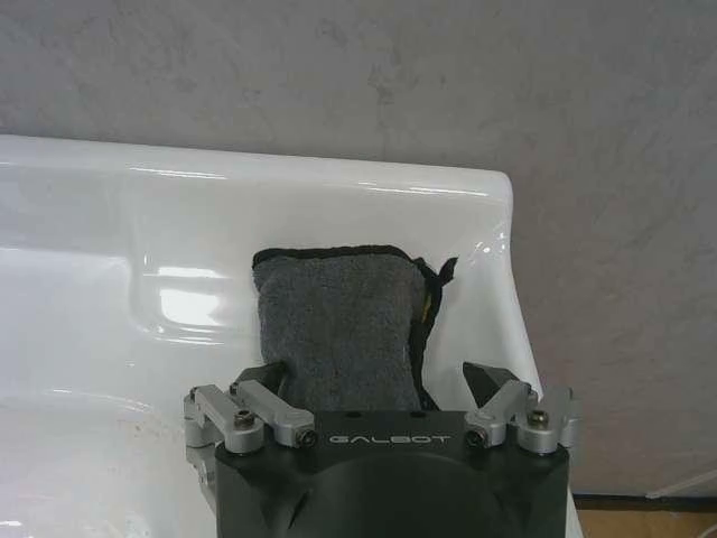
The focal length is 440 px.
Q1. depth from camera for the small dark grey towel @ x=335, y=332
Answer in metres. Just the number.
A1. 0.204

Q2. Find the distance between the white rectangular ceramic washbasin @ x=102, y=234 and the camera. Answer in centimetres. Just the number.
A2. 26.2

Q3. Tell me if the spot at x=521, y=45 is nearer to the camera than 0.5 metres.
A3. yes

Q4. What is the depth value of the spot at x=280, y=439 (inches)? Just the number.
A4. 4.6

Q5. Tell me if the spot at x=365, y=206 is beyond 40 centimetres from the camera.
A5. no

